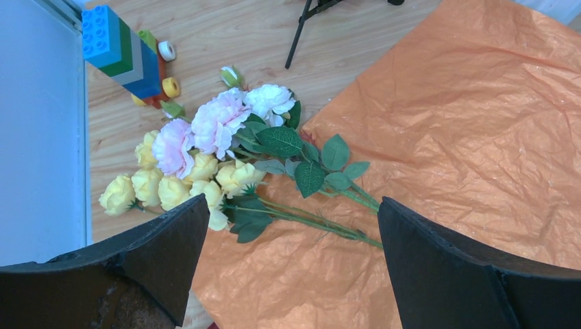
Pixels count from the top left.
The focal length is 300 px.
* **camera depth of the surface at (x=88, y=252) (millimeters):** 78
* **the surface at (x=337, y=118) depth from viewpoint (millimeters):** 388
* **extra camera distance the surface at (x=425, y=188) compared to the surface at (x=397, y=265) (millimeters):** 225
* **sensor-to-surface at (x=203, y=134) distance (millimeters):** 313
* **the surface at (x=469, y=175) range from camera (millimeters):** 339
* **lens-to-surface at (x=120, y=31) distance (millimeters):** 348
